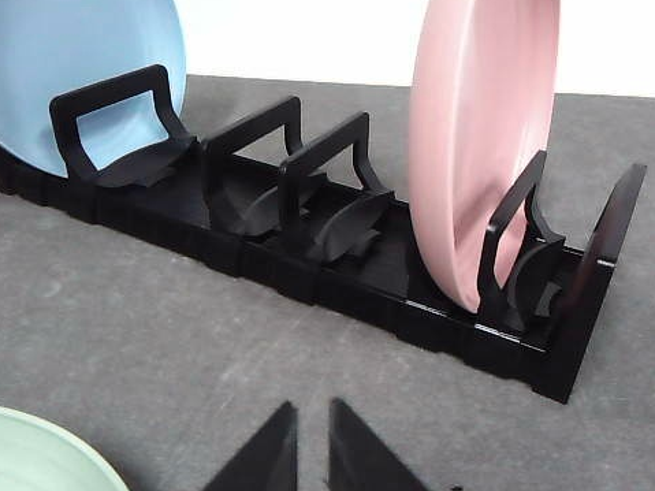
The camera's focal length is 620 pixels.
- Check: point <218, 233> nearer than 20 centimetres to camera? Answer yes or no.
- No.
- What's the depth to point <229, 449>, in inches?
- Close to 10.1 inches.
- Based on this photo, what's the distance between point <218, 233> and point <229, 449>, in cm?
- About 14.1 centimetres apart.
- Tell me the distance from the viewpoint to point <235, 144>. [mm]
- Roughly 367 millimetres from the viewpoint.
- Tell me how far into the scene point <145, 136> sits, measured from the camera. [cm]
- It's 47.3 centimetres away.
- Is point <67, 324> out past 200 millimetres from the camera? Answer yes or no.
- Yes.
